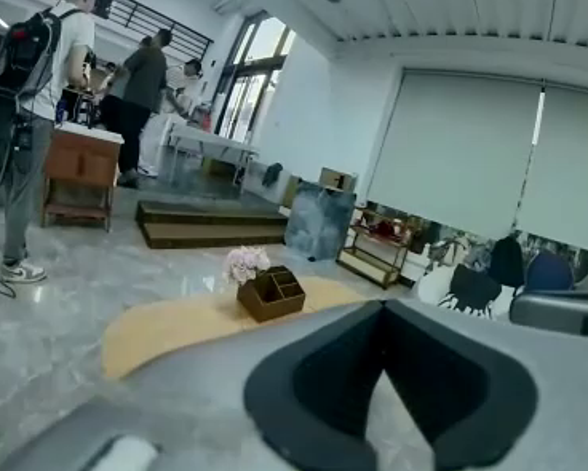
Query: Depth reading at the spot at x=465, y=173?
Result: ~6.2ft
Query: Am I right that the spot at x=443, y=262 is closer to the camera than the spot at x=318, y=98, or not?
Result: yep
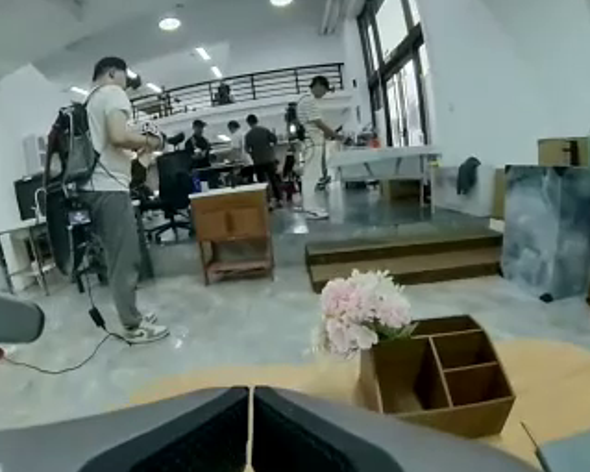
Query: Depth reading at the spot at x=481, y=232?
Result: ~7.3ft
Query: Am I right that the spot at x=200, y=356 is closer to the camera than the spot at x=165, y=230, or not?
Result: yep
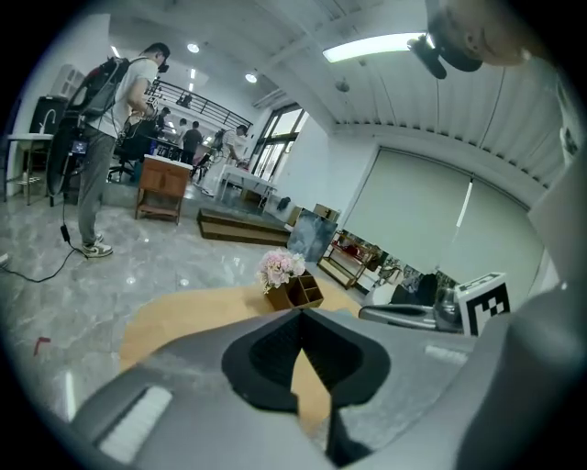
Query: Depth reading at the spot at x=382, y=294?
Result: ~4.7ft
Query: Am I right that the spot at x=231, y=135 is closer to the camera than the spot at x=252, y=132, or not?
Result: yep
